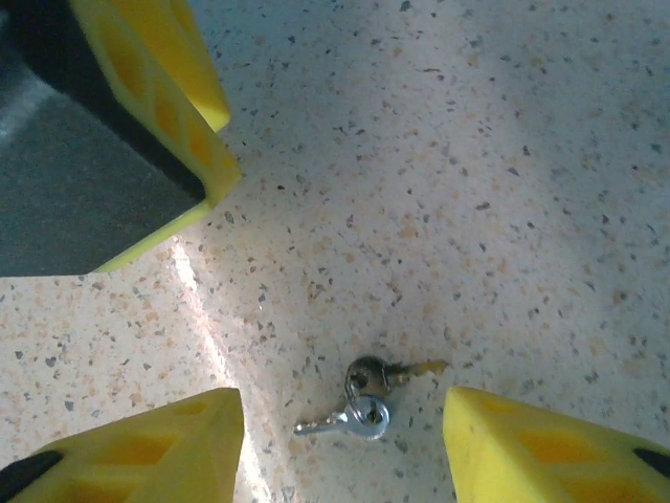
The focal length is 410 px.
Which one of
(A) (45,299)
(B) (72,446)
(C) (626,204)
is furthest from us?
(A) (45,299)

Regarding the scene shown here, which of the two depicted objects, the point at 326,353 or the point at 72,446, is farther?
the point at 326,353

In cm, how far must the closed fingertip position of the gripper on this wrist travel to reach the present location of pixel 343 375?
3.5

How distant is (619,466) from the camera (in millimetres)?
59

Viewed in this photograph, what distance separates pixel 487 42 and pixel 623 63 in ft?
0.137

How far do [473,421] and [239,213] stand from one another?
3.79 inches

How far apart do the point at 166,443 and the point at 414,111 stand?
115 millimetres

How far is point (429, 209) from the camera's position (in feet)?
0.424

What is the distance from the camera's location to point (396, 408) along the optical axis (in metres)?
0.124

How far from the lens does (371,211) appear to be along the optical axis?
13.1cm

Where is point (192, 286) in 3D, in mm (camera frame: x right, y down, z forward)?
(-48, 10, 137)

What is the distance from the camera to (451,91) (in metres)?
0.132

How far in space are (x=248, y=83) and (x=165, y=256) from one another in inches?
2.60

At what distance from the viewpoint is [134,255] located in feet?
0.279

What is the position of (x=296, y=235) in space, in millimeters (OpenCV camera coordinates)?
(-13, -7, 134)

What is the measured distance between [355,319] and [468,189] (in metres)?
0.054

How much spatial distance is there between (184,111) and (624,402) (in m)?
0.137

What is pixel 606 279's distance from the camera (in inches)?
4.73

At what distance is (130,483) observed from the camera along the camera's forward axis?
58 millimetres

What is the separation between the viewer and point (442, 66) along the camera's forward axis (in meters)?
0.133

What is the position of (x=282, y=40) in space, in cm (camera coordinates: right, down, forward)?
(-1.9, -7.5, 14.2)

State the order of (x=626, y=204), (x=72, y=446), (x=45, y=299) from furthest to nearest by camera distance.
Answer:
(x=45, y=299), (x=626, y=204), (x=72, y=446)

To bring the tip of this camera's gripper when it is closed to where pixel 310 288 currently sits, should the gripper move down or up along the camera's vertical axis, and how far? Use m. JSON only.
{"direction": "up", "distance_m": 0.024}

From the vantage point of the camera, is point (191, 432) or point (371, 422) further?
point (371, 422)

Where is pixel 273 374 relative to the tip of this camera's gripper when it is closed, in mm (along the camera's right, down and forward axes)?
(-21, 3, 37)

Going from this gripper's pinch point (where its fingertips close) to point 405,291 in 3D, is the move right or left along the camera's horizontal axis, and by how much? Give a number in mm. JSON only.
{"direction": "right", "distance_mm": 20}

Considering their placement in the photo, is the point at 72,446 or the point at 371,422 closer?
the point at 72,446
